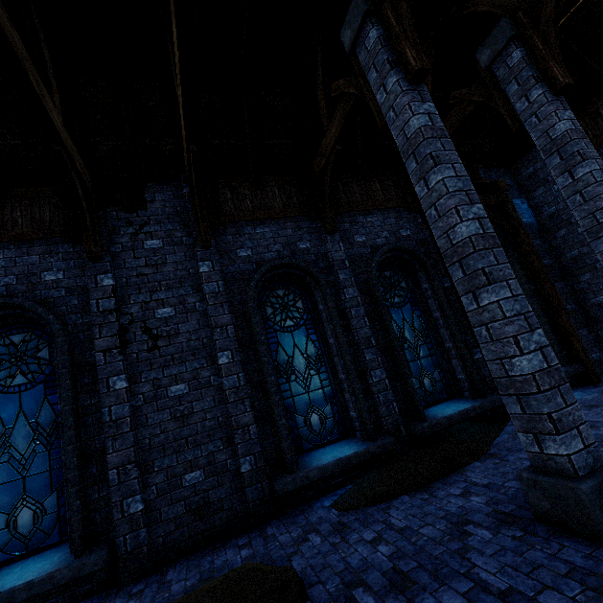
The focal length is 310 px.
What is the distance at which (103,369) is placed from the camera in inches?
208

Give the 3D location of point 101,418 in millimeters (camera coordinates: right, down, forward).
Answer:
(-3367, 1963, 5120)

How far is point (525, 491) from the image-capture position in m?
3.37

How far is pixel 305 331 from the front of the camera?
278 inches

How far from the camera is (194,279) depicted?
6.32 m

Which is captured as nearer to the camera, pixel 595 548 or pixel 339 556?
pixel 595 548

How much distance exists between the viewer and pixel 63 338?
16.8 ft

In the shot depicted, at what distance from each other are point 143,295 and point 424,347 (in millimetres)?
6600

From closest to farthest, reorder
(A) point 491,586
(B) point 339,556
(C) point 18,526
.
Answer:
(A) point 491,586, (B) point 339,556, (C) point 18,526

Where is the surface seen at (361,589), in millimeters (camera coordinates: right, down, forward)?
(602, 2882, 3064)

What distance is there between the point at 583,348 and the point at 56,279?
12.4 meters

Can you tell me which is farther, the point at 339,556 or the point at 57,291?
the point at 57,291

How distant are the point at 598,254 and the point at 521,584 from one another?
4.88 m

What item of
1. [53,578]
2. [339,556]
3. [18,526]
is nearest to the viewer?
[339,556]

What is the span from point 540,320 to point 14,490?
39.2 ft

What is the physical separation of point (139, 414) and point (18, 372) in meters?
2.26

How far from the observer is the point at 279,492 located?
517 cm

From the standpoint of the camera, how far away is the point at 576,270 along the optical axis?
9356mm

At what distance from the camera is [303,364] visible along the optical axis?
6798 millimetres

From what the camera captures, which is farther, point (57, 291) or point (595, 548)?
point (57, 291)

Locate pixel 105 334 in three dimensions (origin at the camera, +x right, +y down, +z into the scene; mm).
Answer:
(-3516, 585, 5485)

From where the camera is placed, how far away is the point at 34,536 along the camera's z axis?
15.5 ft

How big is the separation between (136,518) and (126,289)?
12.7 feet
